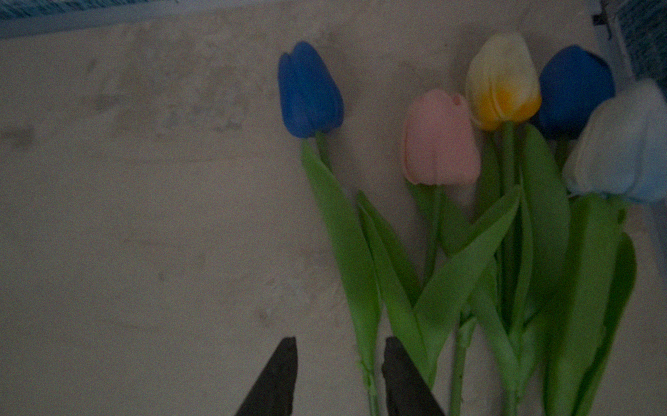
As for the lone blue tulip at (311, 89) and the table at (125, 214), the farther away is the table.
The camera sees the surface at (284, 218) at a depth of 161 millimeters.
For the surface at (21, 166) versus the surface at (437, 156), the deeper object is the surface at (21, 166).
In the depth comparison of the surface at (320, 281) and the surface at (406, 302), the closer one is the surface at (406, 302).
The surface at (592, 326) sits 107 millimeters from the camera.
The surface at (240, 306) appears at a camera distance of 156 millimeters.
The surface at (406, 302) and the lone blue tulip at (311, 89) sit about 108 millimeters from each other.
